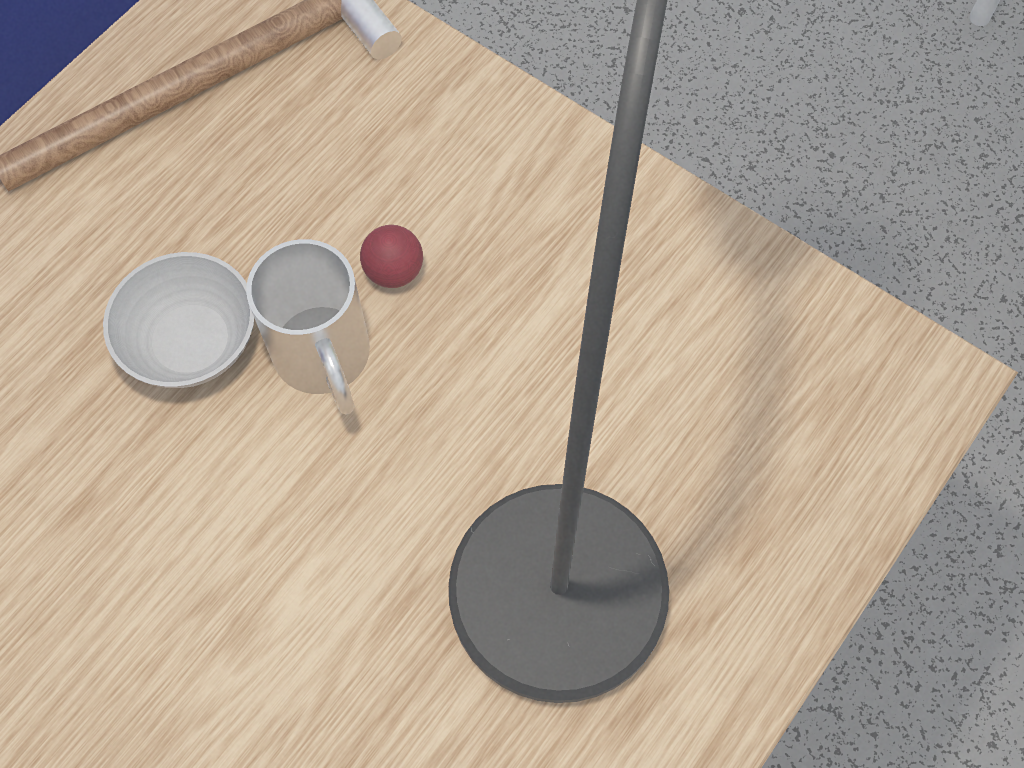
camera range to the ball seen at <391, 256>: 32.8 inches
estimated depth of the bowl seen at <178, 320>: 33.7 inches
camera depth of pixel <997, 554>: 56.9 inches
depth at the mug seen at <307, 301>: 33.4 inches
further back: pixel <342, 397> or pixel <122, 5>: Pixel <122, 5>
pixel <997, 554> → the mug seen at <307, 301> length: 37.3 inches
measured depth of pixel <640, 593>: 30.1 inches
